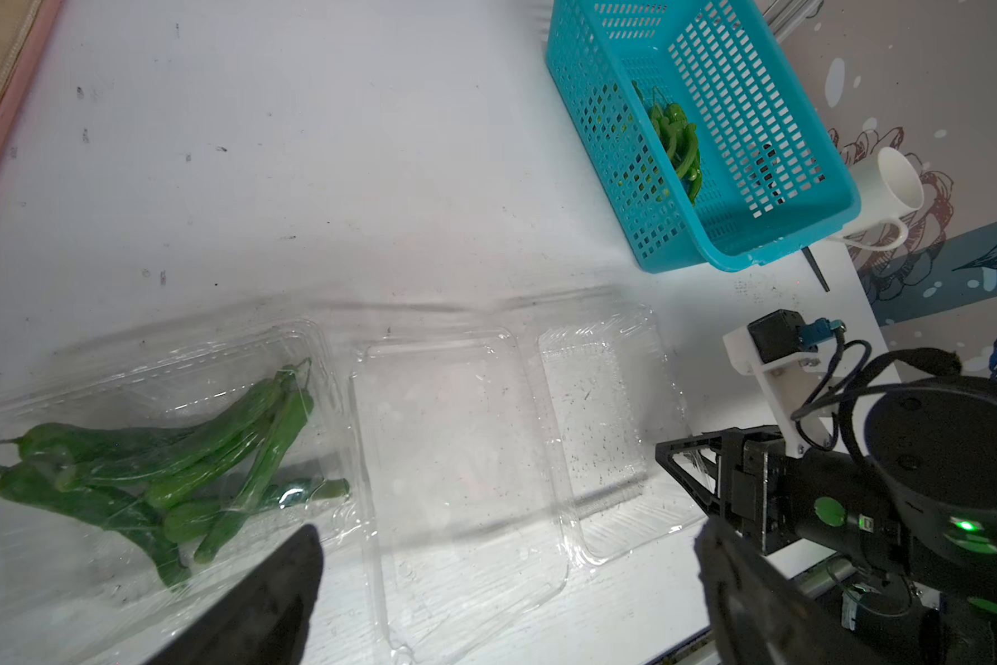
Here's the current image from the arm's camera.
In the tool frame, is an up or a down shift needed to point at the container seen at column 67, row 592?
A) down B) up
A
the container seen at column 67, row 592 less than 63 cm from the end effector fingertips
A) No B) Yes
B
